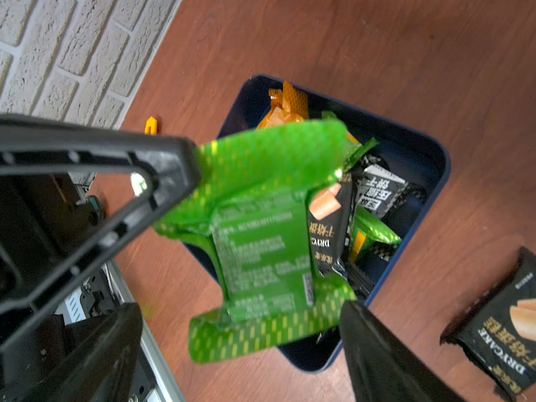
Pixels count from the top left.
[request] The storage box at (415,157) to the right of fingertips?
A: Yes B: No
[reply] A
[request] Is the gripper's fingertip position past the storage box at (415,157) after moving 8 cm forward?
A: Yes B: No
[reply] B
